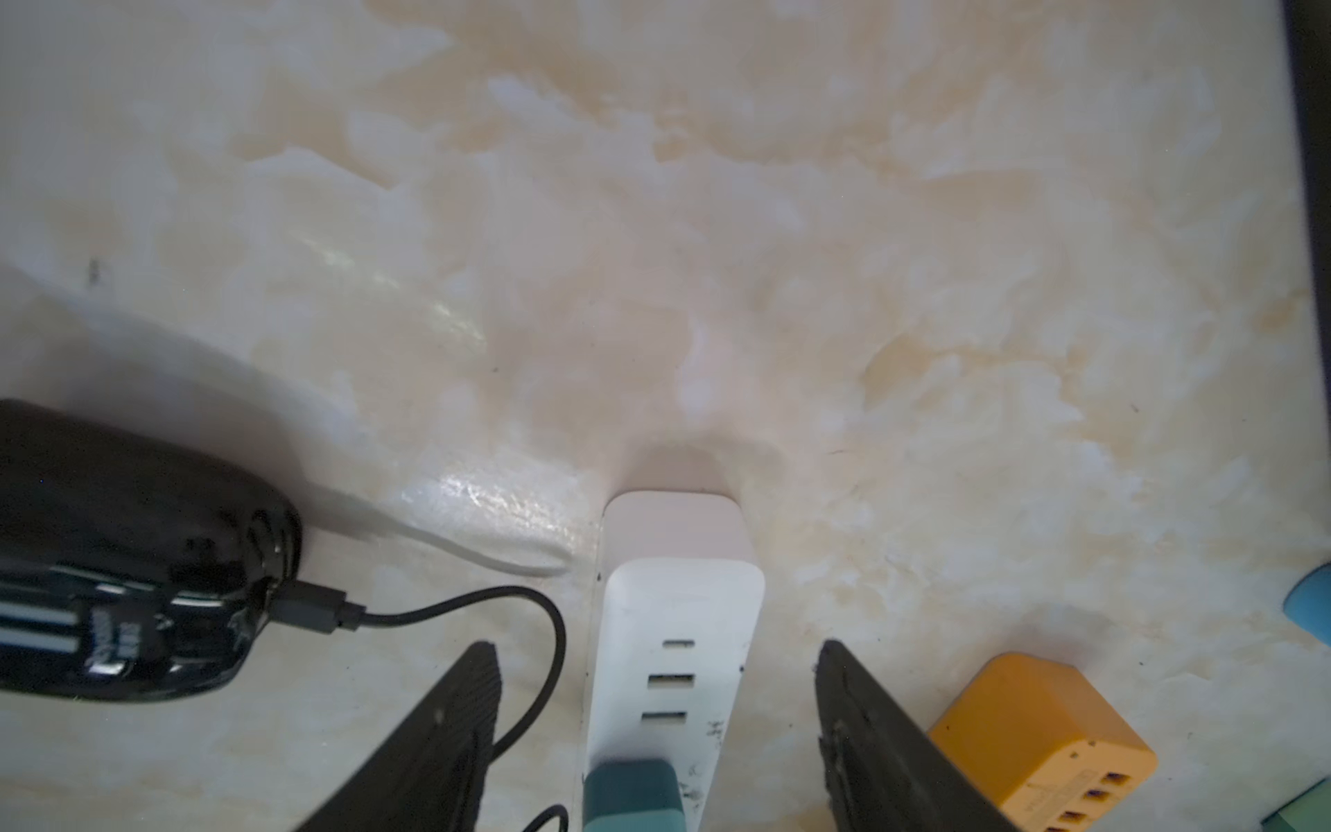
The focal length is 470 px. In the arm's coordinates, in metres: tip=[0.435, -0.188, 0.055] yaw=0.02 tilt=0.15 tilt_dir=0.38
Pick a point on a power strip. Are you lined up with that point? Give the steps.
Power strip: at (684, 613)
Spot straight below the gripper: (651, 614)
Offset right in the image: about 0.008 m
Offset up in the image: about -0.001 m
Image right, in the arm's axes = (cos(yaw), sin(yaw)) = (cos(0.02), sin(0.02)) = (1.000, 0.020)
Image up, in the arm's axes = (-sin(yaw), cos(yaw)) = (-0.020, 1.000)
Move = offset right * image right + offset up * image up = 0.008 * (1.000, 0.020) + (-0.001) * (-0.020, 1.000) = (0.008, -0.001) m
Goal = tip + move = (0.435, -0.188) + (0.008, -0.001) = (0.443, -0.189) m
Length of the move = sqrt(0.008^2 + (-0.001)^2) = 0.008 m
Lined up (within 0.02 m)? 0.008 < 0.02, so yes
